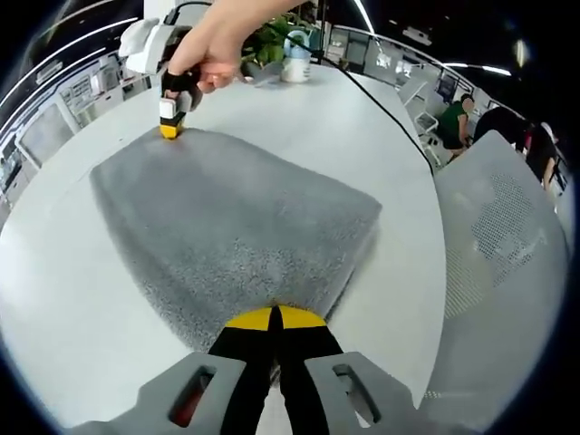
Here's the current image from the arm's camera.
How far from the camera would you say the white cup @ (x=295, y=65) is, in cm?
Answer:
About 48.6 centimetres.
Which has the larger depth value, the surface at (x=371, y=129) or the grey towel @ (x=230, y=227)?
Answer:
The surface at (x=371, y=129) is the farther one.
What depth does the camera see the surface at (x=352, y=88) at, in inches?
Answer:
Depth: 24.4 inches.
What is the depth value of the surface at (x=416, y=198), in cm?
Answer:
21.4 centimetres from the camera.
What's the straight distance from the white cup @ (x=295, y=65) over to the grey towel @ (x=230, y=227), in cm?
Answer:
approx 62.5 centimetres
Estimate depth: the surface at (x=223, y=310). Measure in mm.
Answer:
The surface at (x=223, y=310) sits about 109 millimetres away.
